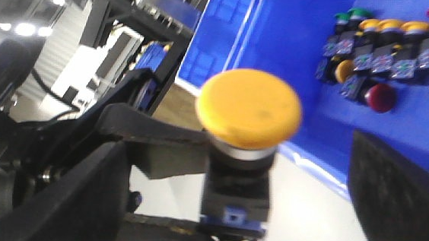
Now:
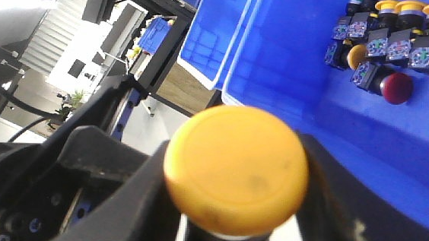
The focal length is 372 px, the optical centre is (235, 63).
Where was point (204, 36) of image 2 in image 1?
[202, 57]
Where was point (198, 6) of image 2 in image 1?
[195, 28]
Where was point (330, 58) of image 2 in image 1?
[320, 74]
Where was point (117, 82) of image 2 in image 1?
[138, 73]
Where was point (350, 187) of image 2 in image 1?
on the gripper
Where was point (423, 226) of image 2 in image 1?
on the gripper
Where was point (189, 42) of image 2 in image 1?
[186, 63]
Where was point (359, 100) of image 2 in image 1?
[348, 112]
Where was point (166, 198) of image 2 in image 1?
on the gripper
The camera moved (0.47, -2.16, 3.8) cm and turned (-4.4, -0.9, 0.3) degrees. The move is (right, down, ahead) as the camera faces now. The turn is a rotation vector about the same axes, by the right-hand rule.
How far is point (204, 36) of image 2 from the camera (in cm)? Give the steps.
In image 1: (202, 57)
Lens distortion: small
Without the rotation = (202, 57) rotated by (4.4, 0.9, -0.3) degrees = (208, 29)
Parallax in y = 29 - 36 = -7 px, too small to triangulate
Depth ~ 98.4 cm
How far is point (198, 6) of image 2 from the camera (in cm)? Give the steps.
In image 1: (195, 28)
Lens distortion: small
Without the rotation = (195, 28) rotated by (4.4, 0.9, -0.3) degrees = (200, -1)
Parallax in y = -1 - 6 = -7 px, too small to triangulate
Depth ~ 102.9 cm
